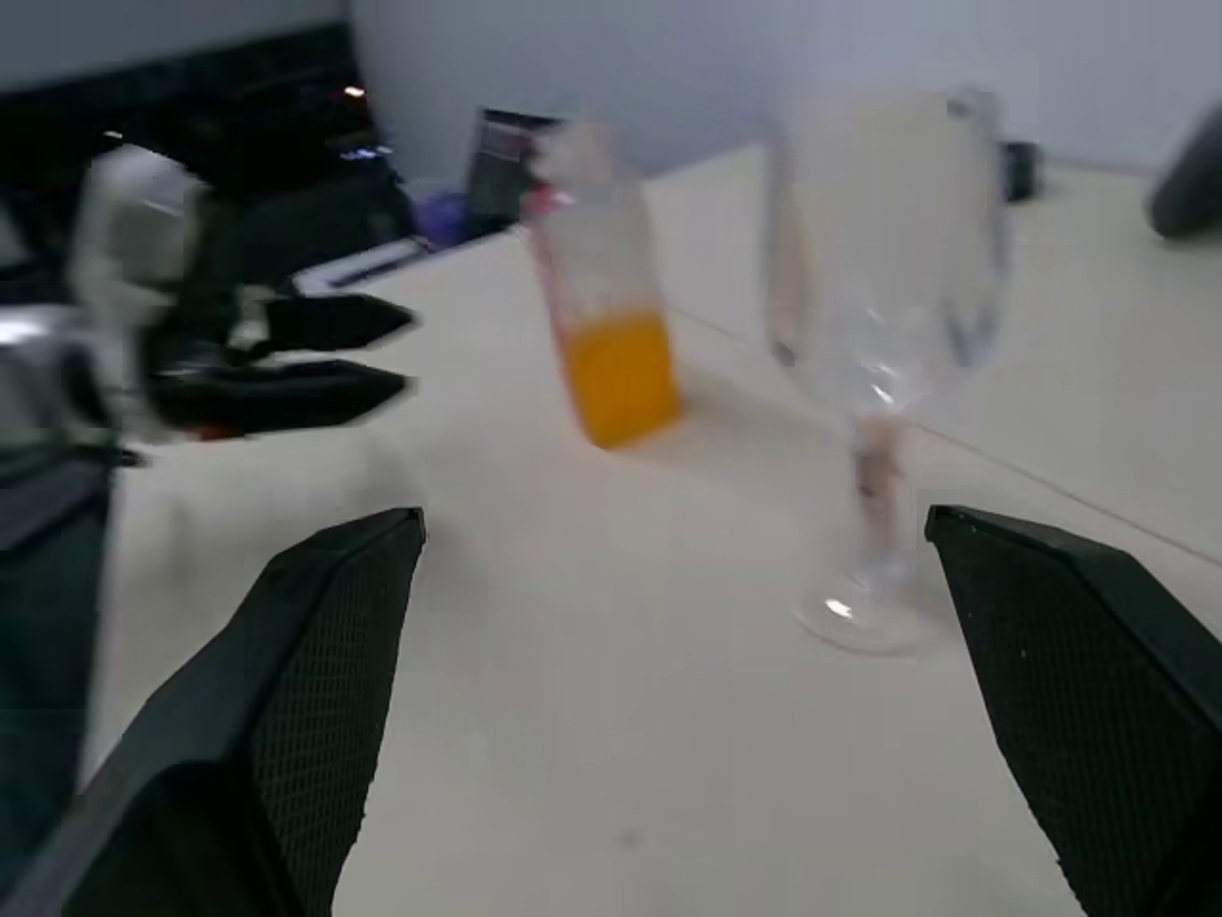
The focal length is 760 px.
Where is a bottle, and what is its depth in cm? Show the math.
Location: (587, 214)
Endpoints: (564, 128), (641, 436)
Size in pixels = √((641 - 564)² + (436 - 128)²) = 317 px
Real size ≈ 15.8 cm
Distance from the camera = focal length · real size / size in pixels = 760 · 15.8 / 317 = 37.9 cm
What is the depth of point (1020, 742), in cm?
8.2
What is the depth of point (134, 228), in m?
0.275
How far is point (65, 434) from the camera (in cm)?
32.3
